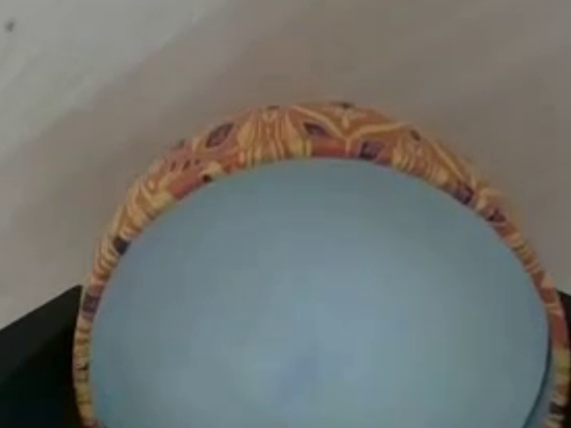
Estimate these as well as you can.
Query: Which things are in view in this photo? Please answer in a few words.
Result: Round patterned-rim object, dark gripper parts, pale surface.
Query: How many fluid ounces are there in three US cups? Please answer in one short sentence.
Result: Three US cups contain 24 US fluid ounces.
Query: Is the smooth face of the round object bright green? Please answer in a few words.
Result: No, it is pale greyish blue.
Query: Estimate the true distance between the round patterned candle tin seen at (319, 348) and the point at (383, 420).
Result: about 12 mm
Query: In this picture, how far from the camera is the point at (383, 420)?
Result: about 83 mm
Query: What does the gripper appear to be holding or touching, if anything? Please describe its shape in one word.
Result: Round
